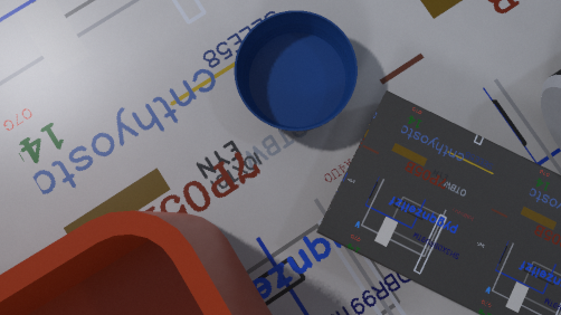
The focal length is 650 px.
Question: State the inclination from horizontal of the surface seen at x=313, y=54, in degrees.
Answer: 0

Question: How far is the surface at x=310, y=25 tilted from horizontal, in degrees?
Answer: 78

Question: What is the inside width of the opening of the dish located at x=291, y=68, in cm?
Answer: 6

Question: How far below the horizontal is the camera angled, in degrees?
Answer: 84

